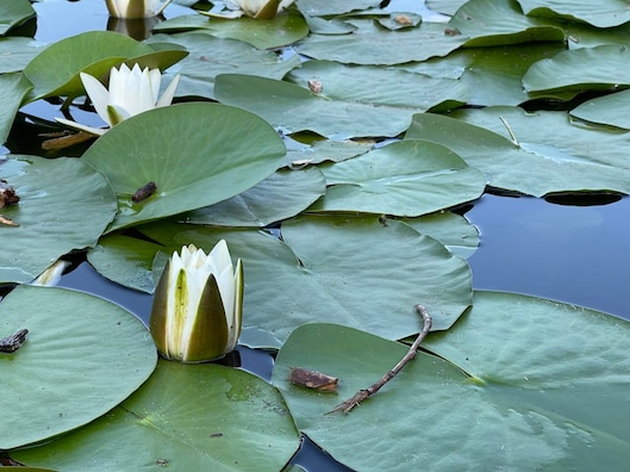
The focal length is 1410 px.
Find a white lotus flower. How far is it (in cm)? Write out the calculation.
Position in the image: (124, 95)
Endpoints: (56, 118), (179, 76)
Size in the image = sqrt((179 - 56)^2 + (118 - 76)^2) = 130 px
Actual size ≈ 9.5 cm
Depth = focal length * actual size / size in the image = 1410 * 9.5 / 130 = 103.0 cm
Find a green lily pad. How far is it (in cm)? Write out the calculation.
Position in the image: (335, 273)
Endpoints: (128, 252), (471, 290)
Size in the image = sqrt((471 - 128)^2 + (290 - 252)^2) = 345 px
Actual size ≈ 21.7 cm
Depth = focal length * actual size / size in the image = 1410 * 21.7 / 345 = 88.7 cm
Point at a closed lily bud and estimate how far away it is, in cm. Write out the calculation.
Position in the image: (198, 305)
Endpoints: (183, 361), (219, 241)
Size in the image = sqrt((219 - 183)^2 + (361 - 241)^2) = 125 px
Actual size ≈ 7.1 cm
Depth = focal length * actual size / size in the image = 1410 * 7.1 / 125 = 80.1 cm
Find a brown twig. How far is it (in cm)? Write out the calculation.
Position in the image: (390, 373)
Endpoints: (345, 413), (432, 320)
Size in the image = sqrt((432 - 345)^2 + (413 - 320)^2) = 127 px
Actual size ≈ 7.0 cm
Depth = focal length * actual size / size in the image = 1410 * 7.0 / 127 = 77.7 cm
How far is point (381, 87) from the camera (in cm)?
116.9
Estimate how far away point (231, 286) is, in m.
0.806
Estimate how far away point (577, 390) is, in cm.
78.2
